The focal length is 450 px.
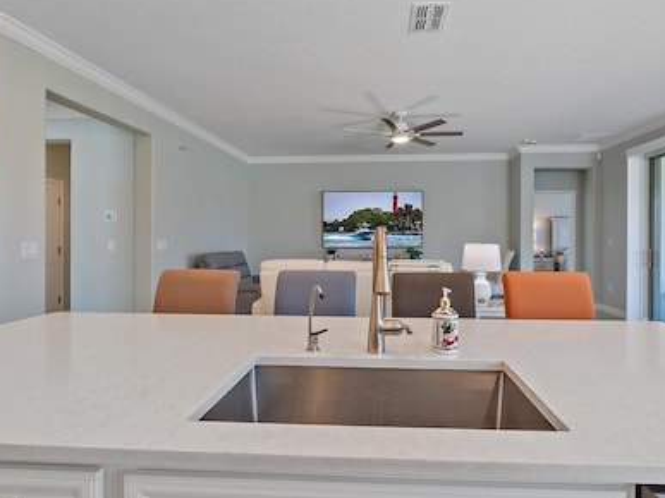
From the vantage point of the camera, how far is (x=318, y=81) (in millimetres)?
3811

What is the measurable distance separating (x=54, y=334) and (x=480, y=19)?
2.65 metres

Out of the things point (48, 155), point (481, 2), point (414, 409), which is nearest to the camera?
point (414, 409)

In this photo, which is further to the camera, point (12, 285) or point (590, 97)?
point (590, 97)

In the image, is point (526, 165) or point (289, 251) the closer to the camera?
point (526, 165)

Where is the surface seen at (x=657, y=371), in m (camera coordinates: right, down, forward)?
(0.83, 0.31, 1.09)

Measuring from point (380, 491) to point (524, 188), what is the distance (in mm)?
6604

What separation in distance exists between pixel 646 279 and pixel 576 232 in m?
1.67

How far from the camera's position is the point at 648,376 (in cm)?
106

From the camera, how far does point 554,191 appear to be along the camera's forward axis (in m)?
7.12

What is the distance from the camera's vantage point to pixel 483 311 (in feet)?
13.6

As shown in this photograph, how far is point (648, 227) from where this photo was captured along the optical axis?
17.6 ft

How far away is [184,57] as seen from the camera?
337 cm

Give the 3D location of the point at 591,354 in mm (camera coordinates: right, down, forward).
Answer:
(754, 303, 1261)

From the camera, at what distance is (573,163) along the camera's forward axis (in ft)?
21.1

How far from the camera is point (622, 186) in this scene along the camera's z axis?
5578 mm

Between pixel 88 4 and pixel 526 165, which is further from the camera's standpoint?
pixel 526 165

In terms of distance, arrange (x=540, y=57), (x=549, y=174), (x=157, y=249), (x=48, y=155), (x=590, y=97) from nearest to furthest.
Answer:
(x=540, y=57) < (x=590, y=97) < (x=157, y=249) < (x=48, y=155) < (x=549, y=174)

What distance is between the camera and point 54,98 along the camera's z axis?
11.5ft

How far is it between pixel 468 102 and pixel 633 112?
6.25ft

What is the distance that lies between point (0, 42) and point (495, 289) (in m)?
5.64

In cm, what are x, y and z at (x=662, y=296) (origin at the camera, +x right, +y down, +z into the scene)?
(405, 57, 522)

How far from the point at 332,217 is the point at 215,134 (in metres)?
2.38
